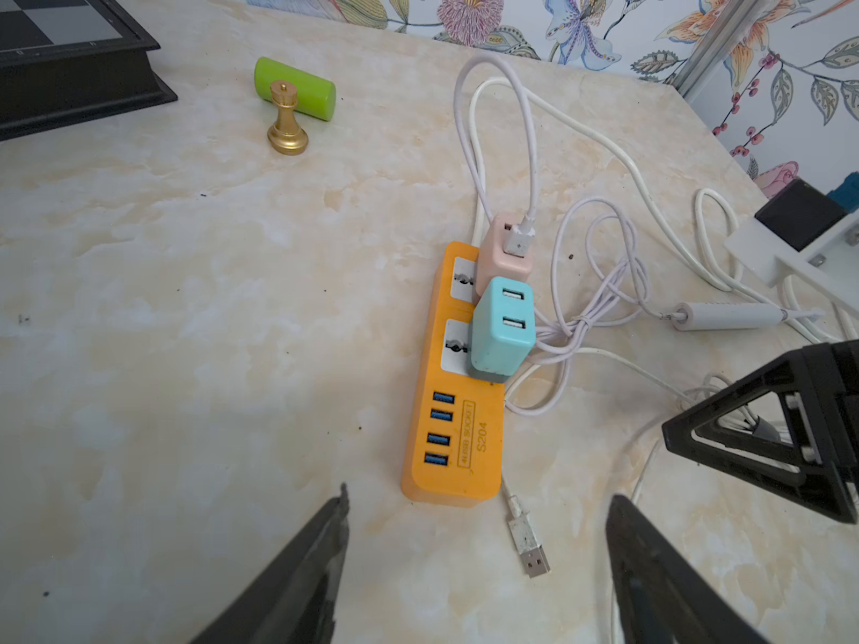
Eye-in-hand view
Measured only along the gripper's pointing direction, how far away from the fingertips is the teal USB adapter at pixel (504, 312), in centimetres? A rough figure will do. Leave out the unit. 10
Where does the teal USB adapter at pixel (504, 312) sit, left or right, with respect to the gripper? right
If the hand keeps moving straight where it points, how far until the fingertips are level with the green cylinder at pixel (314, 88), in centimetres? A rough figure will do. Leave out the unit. 28
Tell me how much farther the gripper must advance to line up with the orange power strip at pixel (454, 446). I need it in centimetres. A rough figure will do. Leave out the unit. 8
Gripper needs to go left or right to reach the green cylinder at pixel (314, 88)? left
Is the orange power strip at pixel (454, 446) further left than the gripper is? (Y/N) Y
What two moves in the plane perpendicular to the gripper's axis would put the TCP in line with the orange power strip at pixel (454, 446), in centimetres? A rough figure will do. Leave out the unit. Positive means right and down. [-1, 6]
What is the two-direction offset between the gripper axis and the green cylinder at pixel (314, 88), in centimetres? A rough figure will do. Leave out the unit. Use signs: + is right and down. [-14, -11]
